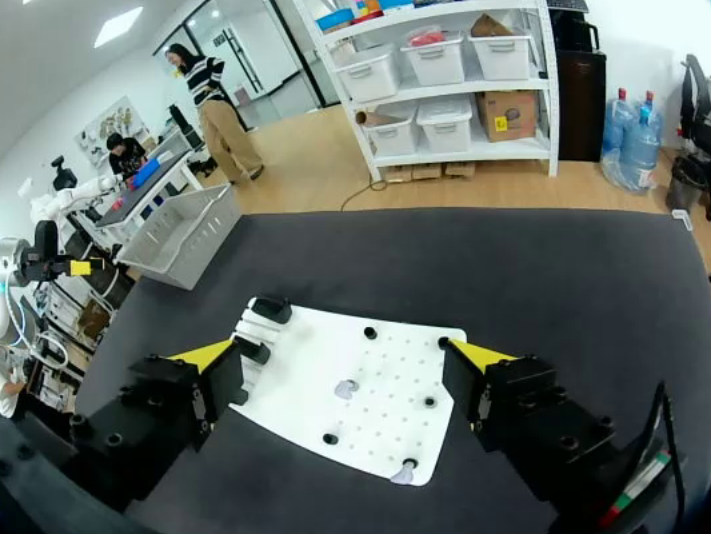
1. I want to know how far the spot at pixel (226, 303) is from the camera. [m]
0.425 m
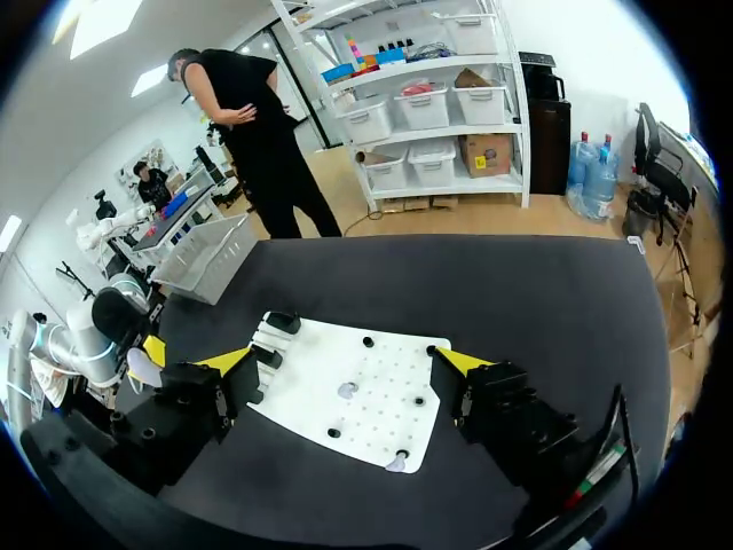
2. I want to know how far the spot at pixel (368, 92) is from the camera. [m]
1.472 m
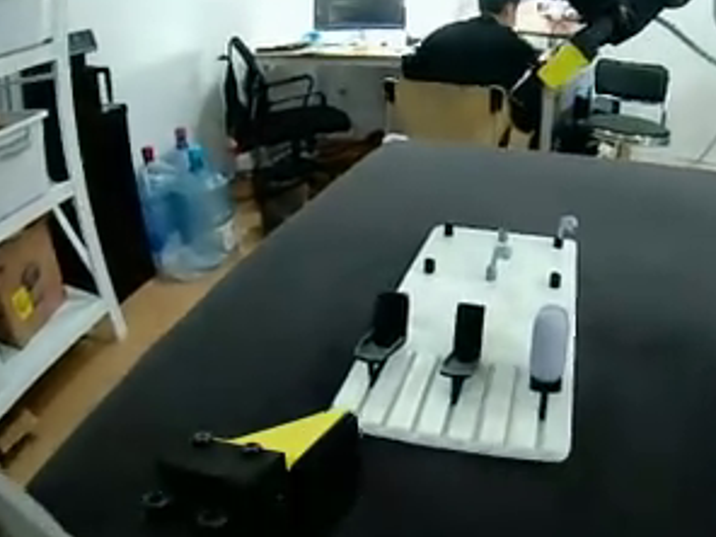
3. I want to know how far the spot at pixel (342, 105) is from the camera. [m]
2.905 m
